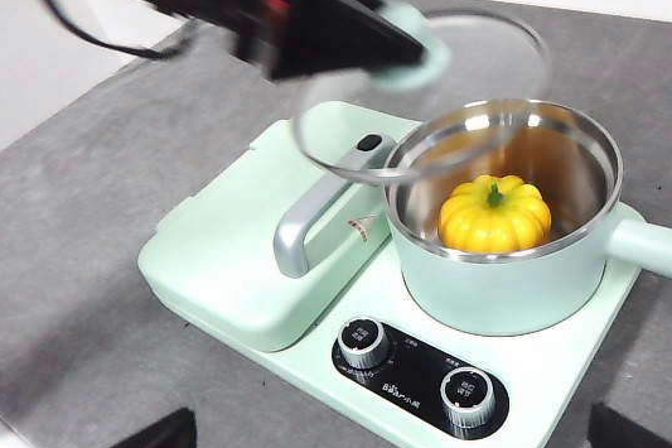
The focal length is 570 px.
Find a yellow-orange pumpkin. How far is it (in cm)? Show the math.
Location: (494, 212)
Opposite edges: (439, 213), (550, 213)
Apparent span = 550 - 439 = 111 px
Real span ≈ 7.9 cm
Depth = focal length × real span / apparent span = 570 × 7.9 / 111 = 40.6 cm
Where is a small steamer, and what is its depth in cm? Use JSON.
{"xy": [520, 290], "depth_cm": 35.5}
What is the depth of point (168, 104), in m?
0.78
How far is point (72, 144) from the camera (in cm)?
75.4
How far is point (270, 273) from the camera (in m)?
0.42
